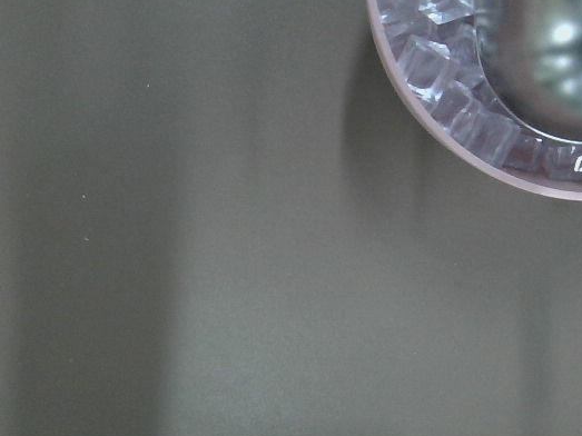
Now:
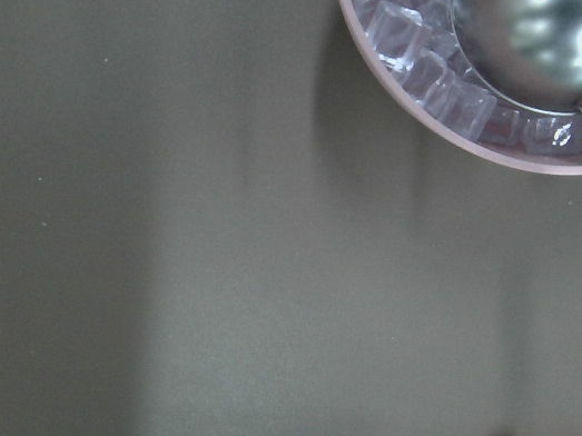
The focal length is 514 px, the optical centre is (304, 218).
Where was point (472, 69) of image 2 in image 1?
[497, 99]
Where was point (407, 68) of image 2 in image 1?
[436, 98]
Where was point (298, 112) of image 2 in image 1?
[328, 136]
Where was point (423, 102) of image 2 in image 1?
[449, 129]
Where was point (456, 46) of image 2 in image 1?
[481, 77]
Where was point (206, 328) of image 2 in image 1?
[236, 340]
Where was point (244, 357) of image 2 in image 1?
[272, 369]
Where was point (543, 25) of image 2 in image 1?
[566, 60]
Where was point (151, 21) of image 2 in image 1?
[192, 50]
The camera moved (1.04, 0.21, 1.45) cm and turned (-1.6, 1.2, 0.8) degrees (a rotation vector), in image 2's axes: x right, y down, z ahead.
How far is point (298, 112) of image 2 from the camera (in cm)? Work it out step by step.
Same point in image 1: (328, 136)
Lens distortion: small
Without the rotation = (328, 136) rotated by (1.6, -1.2, -0.8) degrees = (316, 121)
Shift in x = 316 - 298 = 18 px
Pixels from centre = 316 - 304 = 12 px
Depth = (focal length * move right - pixels from centre * move ahead) / shift = (514 * 1.04 - 12 * 1.45) / 18 = (534.56 - 17.4) / 18 = 517.16 / 18 = 28.7 cm
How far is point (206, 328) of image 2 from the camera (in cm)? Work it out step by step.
Same point in image 1: (236, 340)
Lens distortion: small
Without the rotation = (236, 340) rotated by (1.6, -1.2, -0.8) degrees = (227, 326)
Shift in x = 227 - 206 = 21 px
Pixels from centre = 227 - 304 = -77 px
Depth = (focal length * move right - pixels from centre * move ahead) / shift = (514 * 1.04 - (-77) * 1.45) / 21 = (534.56 - (-111.65)) / 21 = 646.21 / 21 = 30.8 cm
